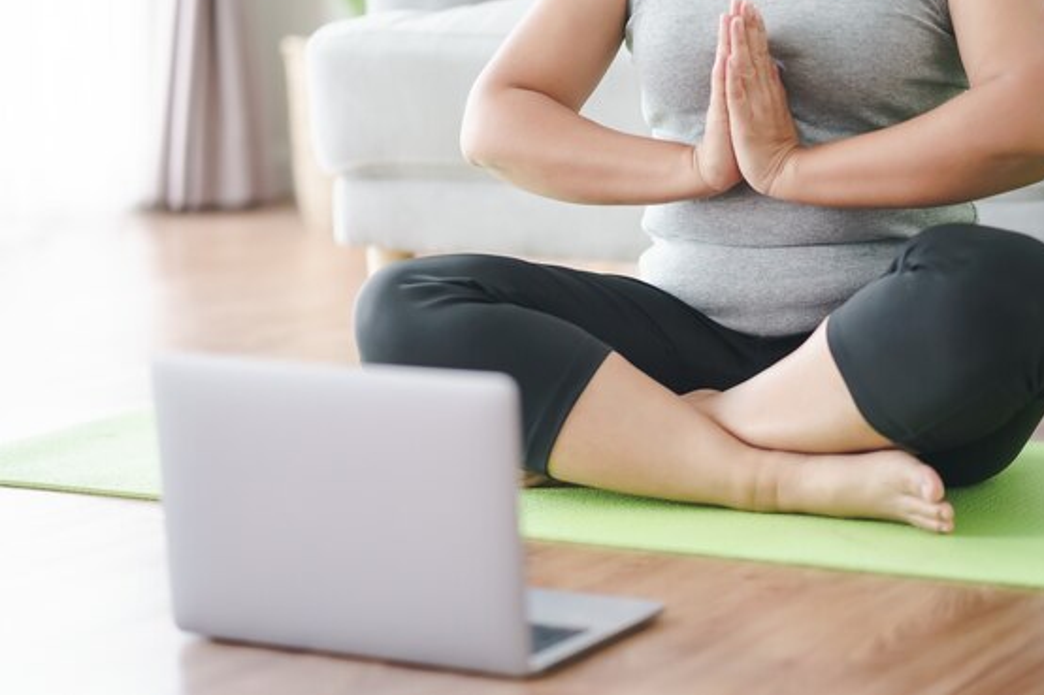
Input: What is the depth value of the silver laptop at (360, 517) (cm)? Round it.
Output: 243 cm
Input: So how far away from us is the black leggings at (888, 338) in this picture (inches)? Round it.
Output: 112 in
